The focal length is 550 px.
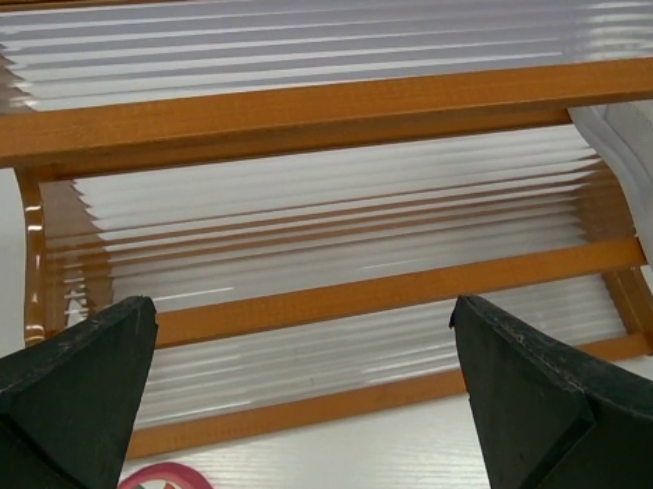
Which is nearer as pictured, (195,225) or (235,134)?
(235,134)

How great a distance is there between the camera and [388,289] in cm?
34.4

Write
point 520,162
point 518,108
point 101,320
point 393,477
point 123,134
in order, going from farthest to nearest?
1. point 520,162
2. point 393,477
3. point 518,108
4. point 123,134
5. point 101,320

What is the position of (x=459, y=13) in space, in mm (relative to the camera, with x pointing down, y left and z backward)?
(-120, -69, -283)

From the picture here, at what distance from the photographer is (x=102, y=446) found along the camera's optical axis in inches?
4.54

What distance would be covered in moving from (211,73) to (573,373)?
239mm

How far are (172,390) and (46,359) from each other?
37.6 cm

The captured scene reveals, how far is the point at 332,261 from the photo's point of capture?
520mm

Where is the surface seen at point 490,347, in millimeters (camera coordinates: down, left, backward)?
(23, -36, -120)

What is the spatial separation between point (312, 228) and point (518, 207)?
0.708 ft

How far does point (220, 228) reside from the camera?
1.700 feet

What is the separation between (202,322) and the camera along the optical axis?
1.053ft

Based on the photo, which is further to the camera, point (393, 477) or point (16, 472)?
point (393, 477)

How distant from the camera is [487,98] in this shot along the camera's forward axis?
245 millimetres

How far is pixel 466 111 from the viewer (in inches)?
9.68

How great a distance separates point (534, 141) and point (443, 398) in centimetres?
31.0

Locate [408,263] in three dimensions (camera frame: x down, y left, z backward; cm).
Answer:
(1.8, -7.9, -52.8)

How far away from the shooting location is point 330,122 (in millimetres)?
233

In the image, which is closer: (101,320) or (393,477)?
(101,320)

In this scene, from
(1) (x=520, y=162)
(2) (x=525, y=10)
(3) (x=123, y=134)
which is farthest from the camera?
(1) (x=520, y=162)

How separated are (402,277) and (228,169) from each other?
269mm

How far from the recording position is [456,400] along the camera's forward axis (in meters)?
0.474

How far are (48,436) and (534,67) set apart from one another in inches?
9.75
